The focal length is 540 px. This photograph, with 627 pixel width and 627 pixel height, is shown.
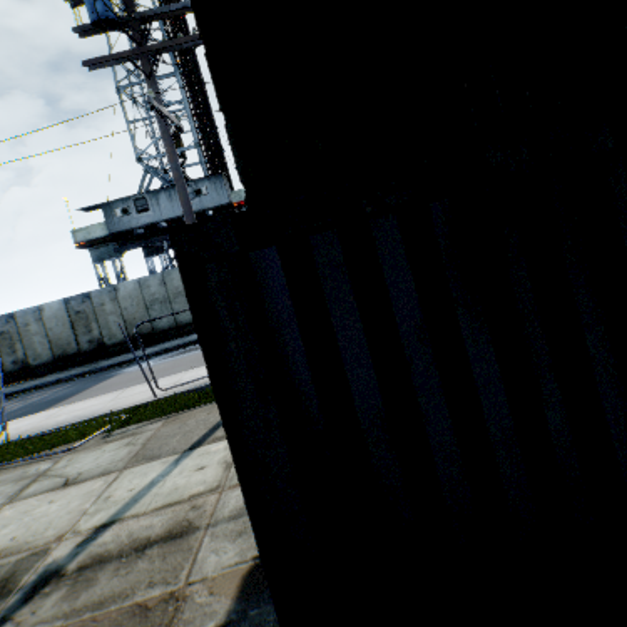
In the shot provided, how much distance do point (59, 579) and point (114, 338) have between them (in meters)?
22.9

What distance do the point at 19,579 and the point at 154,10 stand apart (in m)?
9.55

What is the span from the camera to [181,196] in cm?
1079

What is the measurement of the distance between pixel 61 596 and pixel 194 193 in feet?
86.3

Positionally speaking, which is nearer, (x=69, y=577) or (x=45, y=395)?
(x=69, y=577)

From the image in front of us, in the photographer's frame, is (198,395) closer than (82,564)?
No

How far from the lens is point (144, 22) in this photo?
10516 mm

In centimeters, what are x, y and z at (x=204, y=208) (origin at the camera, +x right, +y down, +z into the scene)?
(-598, -628, 3072)

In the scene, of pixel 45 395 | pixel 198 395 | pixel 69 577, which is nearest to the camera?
pixel 69 577

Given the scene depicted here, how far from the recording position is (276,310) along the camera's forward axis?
2592mm

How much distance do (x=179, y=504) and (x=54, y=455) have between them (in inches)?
226

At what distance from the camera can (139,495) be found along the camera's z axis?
324 inches

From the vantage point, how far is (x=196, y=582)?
18.1 ft

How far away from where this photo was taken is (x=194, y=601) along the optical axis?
5.24m

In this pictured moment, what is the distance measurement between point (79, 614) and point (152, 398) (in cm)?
930

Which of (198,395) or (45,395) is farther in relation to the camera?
(45,395)

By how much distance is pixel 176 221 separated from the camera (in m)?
32.1

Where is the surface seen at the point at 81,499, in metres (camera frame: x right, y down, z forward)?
(-3.39, 2.66, 8.86)

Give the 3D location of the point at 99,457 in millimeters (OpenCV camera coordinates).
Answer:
(-3862, 2527, 10825)

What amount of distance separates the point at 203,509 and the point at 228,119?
185 inches

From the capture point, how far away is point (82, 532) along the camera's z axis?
24.9 ft

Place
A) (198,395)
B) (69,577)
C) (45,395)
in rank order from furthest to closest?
(45,395), (198,395), (69,577)

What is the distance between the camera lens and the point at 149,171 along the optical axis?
34.2m
